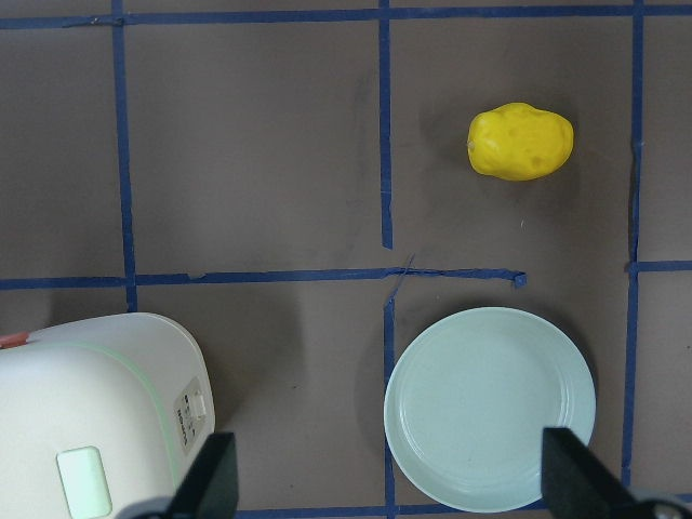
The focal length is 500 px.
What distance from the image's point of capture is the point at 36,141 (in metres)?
0.460

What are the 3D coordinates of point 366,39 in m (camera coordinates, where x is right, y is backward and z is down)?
(0.012, -0.457, -0.198)

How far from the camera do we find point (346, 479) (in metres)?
0.497

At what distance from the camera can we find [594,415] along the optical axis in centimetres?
47.1

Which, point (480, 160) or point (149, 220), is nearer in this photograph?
point (480, 160)

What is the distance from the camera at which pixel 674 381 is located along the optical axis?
1.615 feet

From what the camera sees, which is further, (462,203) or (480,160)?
(462,203)

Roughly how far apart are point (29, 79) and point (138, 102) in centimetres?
10.1

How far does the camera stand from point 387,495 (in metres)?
0.500

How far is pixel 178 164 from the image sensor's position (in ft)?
1.525

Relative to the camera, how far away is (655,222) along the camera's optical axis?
478 mm

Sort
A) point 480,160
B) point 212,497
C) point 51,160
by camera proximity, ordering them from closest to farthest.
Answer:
point 212,497, point 480,160, point 51,160

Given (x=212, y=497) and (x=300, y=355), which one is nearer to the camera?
(x=212, y=497)

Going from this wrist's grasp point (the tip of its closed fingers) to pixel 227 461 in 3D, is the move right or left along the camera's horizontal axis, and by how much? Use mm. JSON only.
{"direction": "left", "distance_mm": 45}

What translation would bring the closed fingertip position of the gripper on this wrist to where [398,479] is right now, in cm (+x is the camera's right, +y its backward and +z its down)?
(3.5, -33.8, 16.3)

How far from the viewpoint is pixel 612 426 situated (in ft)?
1.625

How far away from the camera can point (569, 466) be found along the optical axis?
0.128 meters

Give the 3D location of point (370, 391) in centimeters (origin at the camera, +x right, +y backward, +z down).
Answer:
(1.7, -48.9, 13.3)

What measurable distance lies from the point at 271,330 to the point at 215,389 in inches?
3.18

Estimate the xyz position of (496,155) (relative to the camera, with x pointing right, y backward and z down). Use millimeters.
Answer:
(121, -420, -85)

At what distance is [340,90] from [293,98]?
44mm

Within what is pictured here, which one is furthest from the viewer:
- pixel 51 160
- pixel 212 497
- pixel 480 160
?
pixel 51 160

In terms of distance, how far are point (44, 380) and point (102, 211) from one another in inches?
8.28

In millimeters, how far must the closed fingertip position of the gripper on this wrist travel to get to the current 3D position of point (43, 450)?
246

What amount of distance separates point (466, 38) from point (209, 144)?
25.6 centimetres

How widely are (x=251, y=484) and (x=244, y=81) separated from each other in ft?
1.277

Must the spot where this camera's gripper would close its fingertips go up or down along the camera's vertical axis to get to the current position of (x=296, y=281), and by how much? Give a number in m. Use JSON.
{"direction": "up", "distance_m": 0.036}
